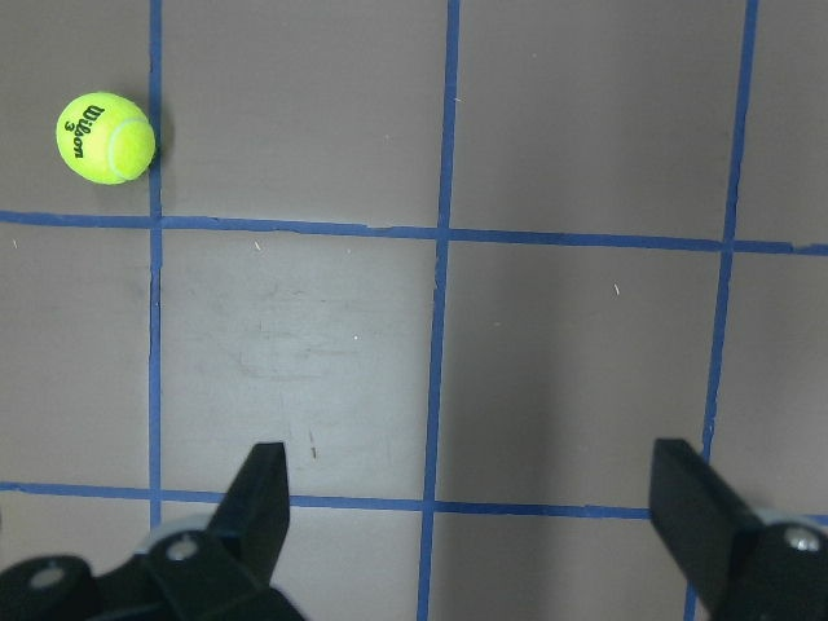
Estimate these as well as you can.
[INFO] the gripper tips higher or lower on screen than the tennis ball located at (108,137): lower
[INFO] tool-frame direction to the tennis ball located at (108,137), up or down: up
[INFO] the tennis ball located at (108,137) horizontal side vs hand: left
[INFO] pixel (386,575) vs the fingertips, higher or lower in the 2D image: lower
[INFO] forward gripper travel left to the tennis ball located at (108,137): 11.9 in
